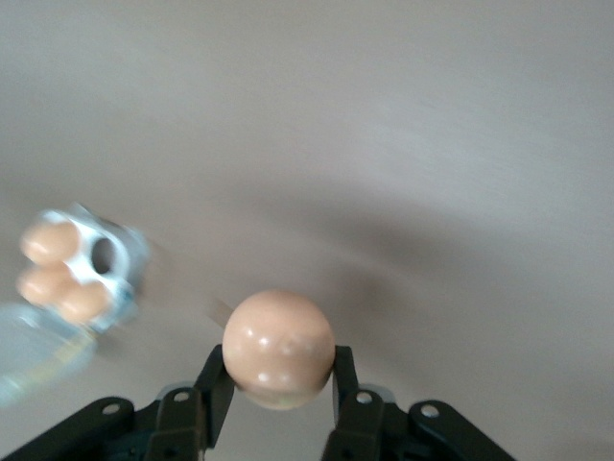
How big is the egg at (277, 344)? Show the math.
Actual size ≈ 4.4 cm
Edges: (261, 292), (296, 406)
Size in the image = √((296 − 261)² + (406 − 292)²) = 119 px
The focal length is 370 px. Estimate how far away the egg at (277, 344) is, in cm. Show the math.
Depth = focal length × actual size ÷ size in the image = 370 × 4.4 ÷ 119 = 13.7 cm
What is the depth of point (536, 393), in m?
0.292
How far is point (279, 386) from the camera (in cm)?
12.9
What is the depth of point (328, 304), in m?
0.330
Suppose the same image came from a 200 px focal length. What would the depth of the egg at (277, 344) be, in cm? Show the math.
Depth = focal length × actual size ÷ size in the image = 200 × 4.4 ÷ 119 = 7.4 cm
